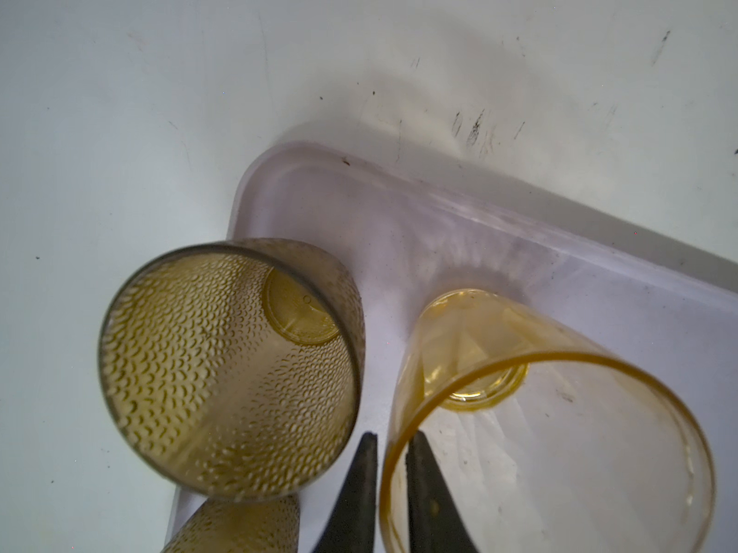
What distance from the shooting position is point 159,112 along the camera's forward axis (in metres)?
0.15

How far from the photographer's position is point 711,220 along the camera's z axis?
138 millimetres

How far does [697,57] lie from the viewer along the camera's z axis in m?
0.12

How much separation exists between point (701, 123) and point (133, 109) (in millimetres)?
265

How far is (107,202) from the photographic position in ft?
0.55

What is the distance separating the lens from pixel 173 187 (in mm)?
161

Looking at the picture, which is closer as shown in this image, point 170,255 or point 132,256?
point 170,255

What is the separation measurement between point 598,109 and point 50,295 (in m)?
0.29

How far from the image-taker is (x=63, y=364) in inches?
7.50

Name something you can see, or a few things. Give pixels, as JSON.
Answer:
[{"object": "amber glass", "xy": [525, 431]}]

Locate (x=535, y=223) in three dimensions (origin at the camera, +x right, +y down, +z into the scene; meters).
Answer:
(0.081, -0.024, 0.143)

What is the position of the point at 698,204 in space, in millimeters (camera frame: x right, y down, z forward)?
(159, -33, 137)

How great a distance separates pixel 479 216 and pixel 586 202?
5.3cm

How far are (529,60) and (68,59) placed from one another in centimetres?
21.2

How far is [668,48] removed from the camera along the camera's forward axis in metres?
0.12

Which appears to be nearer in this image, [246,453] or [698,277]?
[246,453]

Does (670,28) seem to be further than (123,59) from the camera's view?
No

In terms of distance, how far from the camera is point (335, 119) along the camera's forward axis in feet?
0.48
